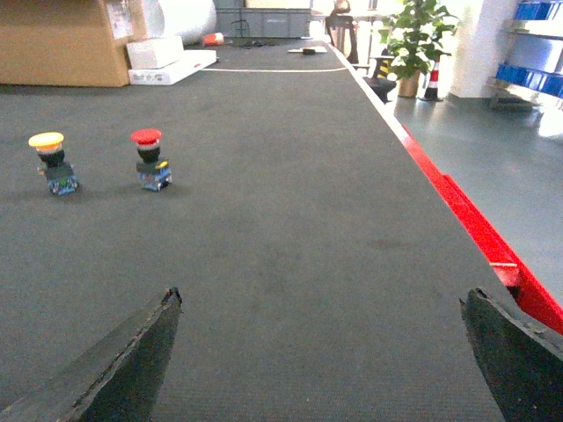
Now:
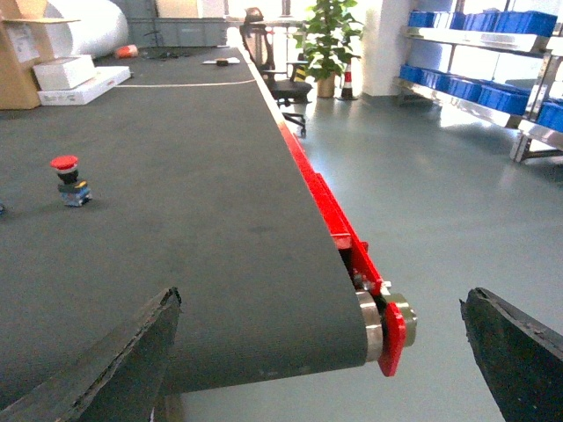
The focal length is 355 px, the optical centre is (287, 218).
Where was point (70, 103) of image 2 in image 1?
[157, 83]
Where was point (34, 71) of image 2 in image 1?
[127, 49]
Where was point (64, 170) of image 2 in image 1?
[145, 145]
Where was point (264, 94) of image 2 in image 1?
[359, 82]
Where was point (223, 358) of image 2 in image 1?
out of view
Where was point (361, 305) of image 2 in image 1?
out of view
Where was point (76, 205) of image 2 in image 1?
[153, 189]
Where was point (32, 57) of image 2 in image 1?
[127, 35]
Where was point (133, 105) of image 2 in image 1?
[218, 88]
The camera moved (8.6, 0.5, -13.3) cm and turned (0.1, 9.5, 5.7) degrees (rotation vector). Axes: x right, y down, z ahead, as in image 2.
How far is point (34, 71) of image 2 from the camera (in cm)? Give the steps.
In image 1: (127, 49)
Lens distortion: small
With the camera's turn undone = (127, 49) rotated by (-0.1, -9.5, -5.7) degrees = (32, 54)
Shift in y = 54 - 71 = -17 px
Pixels from centre = 54 - 218 = -164 px
Depth = (focal length · move down - pixels from centre · move ahead) / shift = (355 · 0.5 - (-164) · (-13.3)) / (-17) = (177.5 - 2181.2) / (-17) = -2003.7 / (-17) = 117.9 cm
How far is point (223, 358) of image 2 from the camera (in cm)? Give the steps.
In image 1: out of view, so can't triangulate
Depth ≈ 37.4 cm
